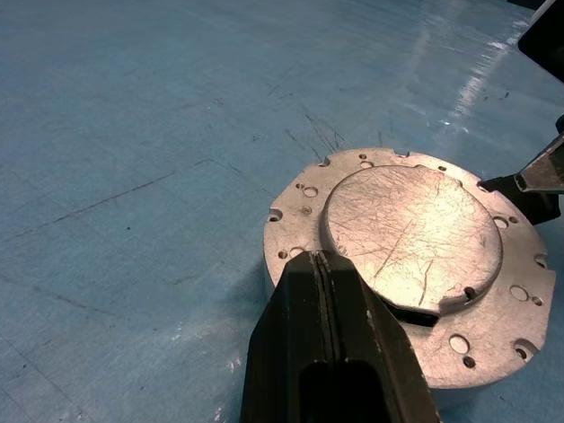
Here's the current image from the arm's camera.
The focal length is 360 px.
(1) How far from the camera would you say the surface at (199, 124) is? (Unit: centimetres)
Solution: 21 centimetres
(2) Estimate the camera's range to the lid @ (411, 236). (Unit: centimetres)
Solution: 11 centimetres
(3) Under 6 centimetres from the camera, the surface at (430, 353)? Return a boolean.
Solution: false
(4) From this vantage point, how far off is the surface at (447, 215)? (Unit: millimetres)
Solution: 116 millimetres
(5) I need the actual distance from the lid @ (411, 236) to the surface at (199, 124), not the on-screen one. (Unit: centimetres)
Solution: 14 centimetres
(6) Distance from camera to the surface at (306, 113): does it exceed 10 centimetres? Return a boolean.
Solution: true
